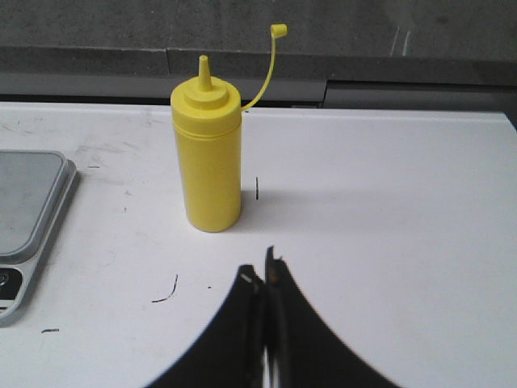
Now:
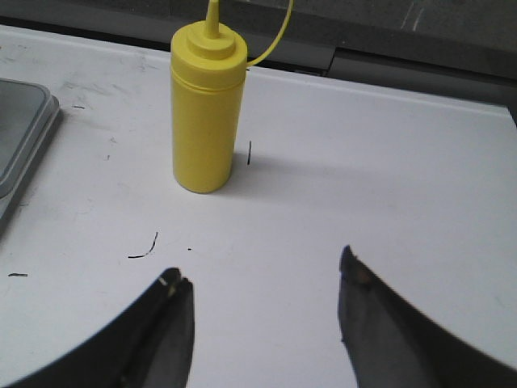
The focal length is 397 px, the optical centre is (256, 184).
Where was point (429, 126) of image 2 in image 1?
[428, 141]
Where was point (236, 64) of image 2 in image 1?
[230, 110]
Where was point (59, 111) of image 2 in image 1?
[76, 172]
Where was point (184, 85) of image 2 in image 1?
[186, 135]
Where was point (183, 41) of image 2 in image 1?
[181, 97]
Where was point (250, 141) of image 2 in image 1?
[256, 177]
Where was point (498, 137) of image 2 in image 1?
[499, 143]
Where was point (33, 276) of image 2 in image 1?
[64, 330]
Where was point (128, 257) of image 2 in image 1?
[152, 302]
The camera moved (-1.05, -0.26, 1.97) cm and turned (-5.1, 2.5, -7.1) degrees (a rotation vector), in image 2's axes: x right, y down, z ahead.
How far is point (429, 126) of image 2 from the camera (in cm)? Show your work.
Match in image 1: (428, 141)
Lens distortion: small
Corrected for the turn = (428, 141) rotated by (5.1, -2.5, 7.1) degrees = (416, 127)
Disparity in x = 416 − 429 = -13 px
Pixels from centre = 416 − 256 = 160 px
Depth = (focal length × move right − pixels from centre × move ahead) ÷ disparity = (397 × (-1.05) − 160 × 1.97) ÷ (-13) = (-416.85 − 315.2) ÷ (-13) = -732.05 ÷ (-13) = 56.3 cm
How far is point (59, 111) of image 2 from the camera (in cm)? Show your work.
Match in image 1: (76, 172)
Lens distortion: small
Corrected for the turn = (76, 172) rotated by (5.1, -2.5, 7.1) degrees = (58, 112)
Disparity in x = 58 − 59 = -1 px, too small to triangulate
Depth ≈ 46.4 cm
